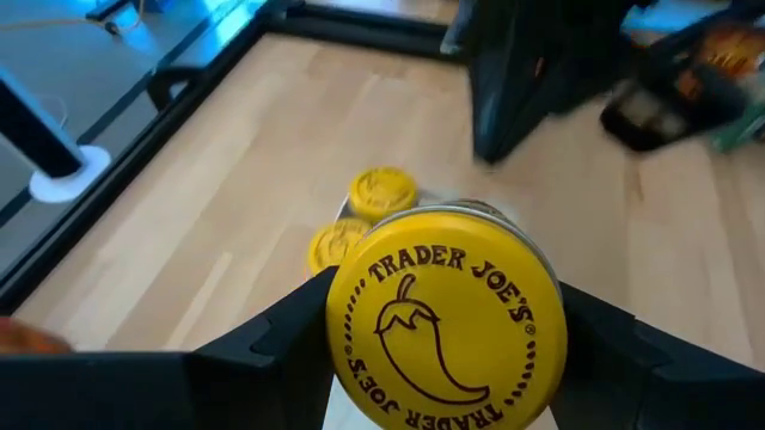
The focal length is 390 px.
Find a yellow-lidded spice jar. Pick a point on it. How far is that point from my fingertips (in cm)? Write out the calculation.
Where the fingertips would meet: pixel (422, 286), depth ≈ 11.0 cm
Yellow-lidded spice jar: pixel (442, 315), depth ≈ 7.4 cm
Ahead = object depth − fingertip depth = 7.4 − 11.0 = -3.6 cm
Right of the fingertips ≈ 0.1 cm
Down from the fingertips ≈ -0.1 cm
Distance = √(ahead² + right² + down²) = √((-3.6)² + 0.1² + (-0.1)²) = 3.6 cm
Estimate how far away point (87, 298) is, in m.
0.349
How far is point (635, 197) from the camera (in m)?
0.411
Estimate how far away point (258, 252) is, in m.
0.376
